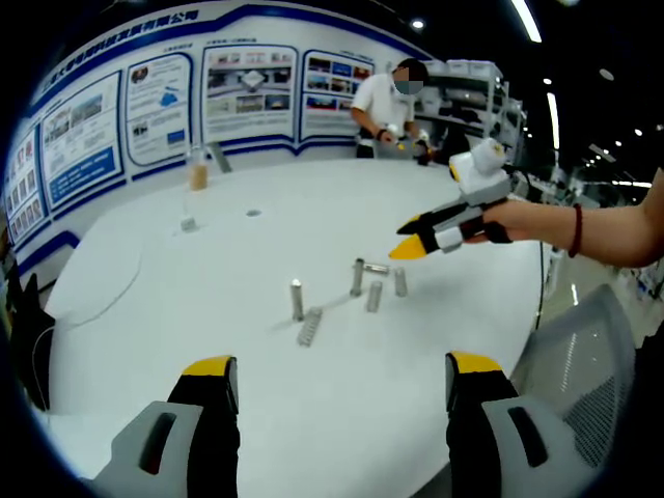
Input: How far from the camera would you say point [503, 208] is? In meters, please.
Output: I'd say 0.208 m.
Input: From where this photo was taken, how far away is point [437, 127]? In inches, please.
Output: Its depth is about 98.5 in.
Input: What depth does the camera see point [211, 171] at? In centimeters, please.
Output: 171.8 cm.
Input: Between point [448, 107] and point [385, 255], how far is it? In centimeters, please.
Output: 254.3 cm or so.
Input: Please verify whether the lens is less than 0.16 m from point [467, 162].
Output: no
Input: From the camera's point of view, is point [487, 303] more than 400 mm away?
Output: no
